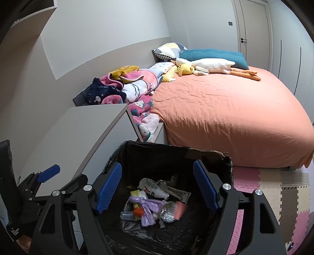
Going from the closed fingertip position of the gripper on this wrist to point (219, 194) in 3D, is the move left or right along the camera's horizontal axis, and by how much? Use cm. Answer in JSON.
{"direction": "right", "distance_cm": 4.3}

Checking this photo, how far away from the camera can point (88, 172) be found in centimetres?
30.1

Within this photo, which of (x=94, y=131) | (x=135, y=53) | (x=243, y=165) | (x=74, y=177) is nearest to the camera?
(x=74, y=177)

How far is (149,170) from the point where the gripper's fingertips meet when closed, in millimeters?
368

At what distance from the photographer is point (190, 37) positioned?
6.534 ft

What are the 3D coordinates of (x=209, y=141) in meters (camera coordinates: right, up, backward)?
(0.350, -0.066, -0.764)

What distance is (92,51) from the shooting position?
2.229 feet

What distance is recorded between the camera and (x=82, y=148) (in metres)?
0.320

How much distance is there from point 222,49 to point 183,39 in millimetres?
910

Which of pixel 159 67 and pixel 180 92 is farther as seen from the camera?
pixel 159 67

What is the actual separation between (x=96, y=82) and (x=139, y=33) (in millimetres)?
1062

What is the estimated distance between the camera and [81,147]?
0.321 m

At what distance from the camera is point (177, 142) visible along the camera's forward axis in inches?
34.36

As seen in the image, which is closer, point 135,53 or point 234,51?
point 135,53

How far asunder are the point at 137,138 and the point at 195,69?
1.260 meters

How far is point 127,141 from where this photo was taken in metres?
0.433

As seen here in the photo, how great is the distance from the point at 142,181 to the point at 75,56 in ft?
2.917

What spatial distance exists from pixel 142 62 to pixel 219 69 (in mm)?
960

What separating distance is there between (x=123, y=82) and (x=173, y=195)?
68.4 cm

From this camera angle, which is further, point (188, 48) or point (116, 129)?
point (188, 48)

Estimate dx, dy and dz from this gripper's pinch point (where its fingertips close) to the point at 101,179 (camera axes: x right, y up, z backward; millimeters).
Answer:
(-46, -2, 45)

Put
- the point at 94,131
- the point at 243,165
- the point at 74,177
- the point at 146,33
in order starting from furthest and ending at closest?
the point at 146,33, the point at 243,165, the point at 94,131, the point at 74,177

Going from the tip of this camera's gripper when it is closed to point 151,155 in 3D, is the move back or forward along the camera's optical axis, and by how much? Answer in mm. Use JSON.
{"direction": "forward", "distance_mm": 278}

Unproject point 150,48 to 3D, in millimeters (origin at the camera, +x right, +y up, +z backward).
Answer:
(-107, 1214, -1450)

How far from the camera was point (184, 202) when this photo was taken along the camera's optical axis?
40.5cm

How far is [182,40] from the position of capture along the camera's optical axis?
6.883 feet

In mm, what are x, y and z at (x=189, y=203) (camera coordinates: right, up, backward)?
(126, -278, -398)
